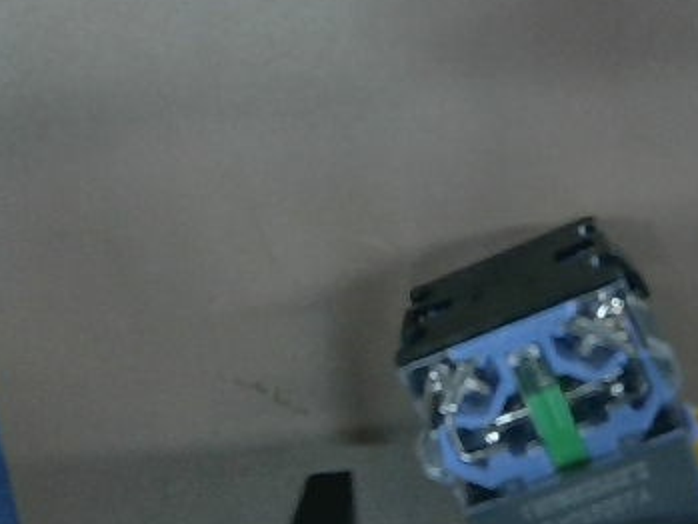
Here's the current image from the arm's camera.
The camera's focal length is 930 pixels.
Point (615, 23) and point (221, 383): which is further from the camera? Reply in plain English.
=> Probably point (221, 383).
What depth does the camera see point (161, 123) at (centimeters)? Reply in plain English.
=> 14.8 centimeters.
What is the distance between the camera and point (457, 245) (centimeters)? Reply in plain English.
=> Around 15.0 centimeters.
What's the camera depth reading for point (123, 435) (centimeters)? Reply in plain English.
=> Maybe 16.8 centimeters.
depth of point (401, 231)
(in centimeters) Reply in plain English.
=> Roughly 15.0 centimeters from the viewpoint.
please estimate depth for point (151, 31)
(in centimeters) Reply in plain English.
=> Approximately 14.3 centimeters.
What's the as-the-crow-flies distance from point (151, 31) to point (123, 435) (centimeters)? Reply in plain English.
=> They're about 6.9 centimeters apart.
